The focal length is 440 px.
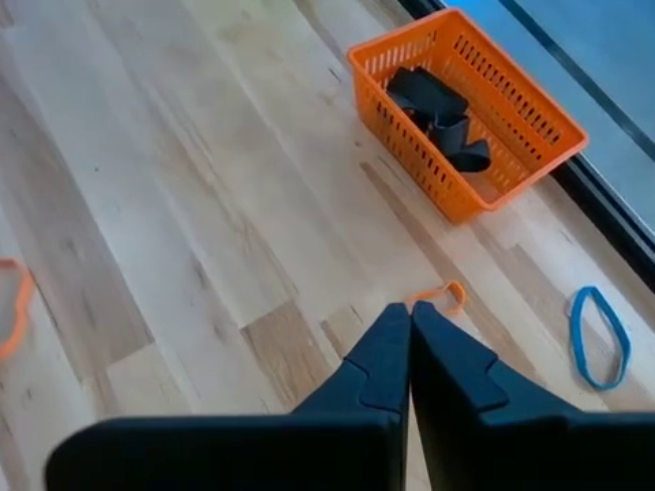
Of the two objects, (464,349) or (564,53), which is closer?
(464,349)

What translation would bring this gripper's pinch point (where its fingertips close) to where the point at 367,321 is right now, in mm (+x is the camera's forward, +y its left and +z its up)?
(181, -5, -31)

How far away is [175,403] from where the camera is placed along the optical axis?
259mm

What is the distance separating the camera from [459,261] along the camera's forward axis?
0.31 meters

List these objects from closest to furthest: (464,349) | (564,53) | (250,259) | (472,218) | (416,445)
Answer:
(464,349), (416,445), (250,259), (472,218), (564,53)

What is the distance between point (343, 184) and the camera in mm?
330

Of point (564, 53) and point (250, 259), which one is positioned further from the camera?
point (564, 53)

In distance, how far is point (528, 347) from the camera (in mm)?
290

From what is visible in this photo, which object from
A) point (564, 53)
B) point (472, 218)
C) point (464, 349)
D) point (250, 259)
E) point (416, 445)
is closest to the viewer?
point (464, 349)

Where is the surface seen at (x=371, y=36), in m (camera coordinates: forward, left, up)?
(0.398, -0.041, 0.190)

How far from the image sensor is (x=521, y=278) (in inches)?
12.27

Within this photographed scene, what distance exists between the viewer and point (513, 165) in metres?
0.35

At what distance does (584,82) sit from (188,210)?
6.182ft

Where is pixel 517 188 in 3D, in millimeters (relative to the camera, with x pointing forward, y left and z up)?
(272, -122, 36)

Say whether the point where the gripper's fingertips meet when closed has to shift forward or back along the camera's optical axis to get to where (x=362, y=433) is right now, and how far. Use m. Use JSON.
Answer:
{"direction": "back", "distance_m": 0.074}

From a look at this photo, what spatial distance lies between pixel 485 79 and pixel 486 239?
0.428 feet

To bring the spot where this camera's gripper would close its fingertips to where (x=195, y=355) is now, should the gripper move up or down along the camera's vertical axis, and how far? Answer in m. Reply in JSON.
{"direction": "down", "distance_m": 0.047}

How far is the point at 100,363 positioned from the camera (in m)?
0.27

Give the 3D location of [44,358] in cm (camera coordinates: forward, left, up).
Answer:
(26.3, 15.8, -6.3)

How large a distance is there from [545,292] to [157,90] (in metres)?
0.33

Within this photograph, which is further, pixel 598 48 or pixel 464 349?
pixel 598 48

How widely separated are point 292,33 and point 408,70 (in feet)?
0.38

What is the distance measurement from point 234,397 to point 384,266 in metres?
0.13

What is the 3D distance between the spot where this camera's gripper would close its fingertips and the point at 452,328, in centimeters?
2.2

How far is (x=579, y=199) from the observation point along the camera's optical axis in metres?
0.34

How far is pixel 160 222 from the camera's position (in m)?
0.30

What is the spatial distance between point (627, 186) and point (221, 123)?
1622 mm
